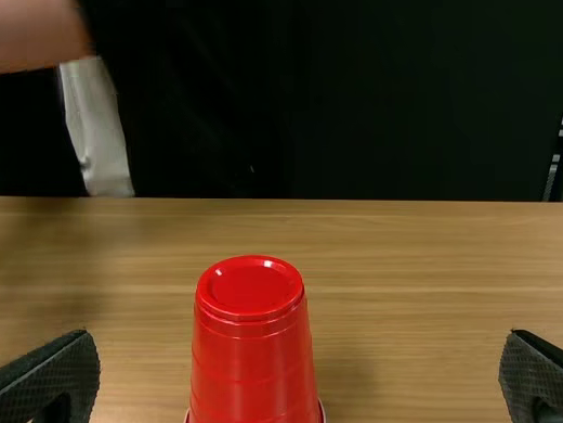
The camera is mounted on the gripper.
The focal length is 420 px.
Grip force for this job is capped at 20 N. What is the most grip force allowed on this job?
The grip force may not go above 20 N.
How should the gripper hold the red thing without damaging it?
Grip its sides gently, without squeezing hard.
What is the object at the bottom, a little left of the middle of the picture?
It is a red cup turned upside down.
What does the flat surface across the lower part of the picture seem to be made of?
It seems to be made of wood, or something with a wood-grain finish.
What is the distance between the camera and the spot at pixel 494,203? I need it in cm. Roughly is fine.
around 62 cm
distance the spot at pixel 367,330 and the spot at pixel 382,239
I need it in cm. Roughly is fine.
around 17 cm
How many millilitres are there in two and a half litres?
2,500 millilitres
